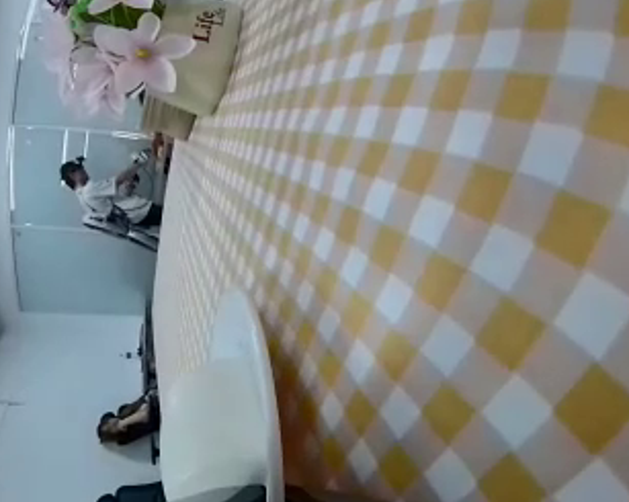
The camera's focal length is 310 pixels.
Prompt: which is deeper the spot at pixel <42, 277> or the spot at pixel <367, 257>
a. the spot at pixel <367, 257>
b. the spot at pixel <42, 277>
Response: b.

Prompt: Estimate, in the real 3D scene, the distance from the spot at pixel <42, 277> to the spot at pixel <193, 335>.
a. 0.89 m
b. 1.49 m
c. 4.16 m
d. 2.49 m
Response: c.

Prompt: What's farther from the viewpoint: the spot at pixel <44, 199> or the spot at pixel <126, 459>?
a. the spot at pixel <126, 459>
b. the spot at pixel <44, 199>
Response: b.

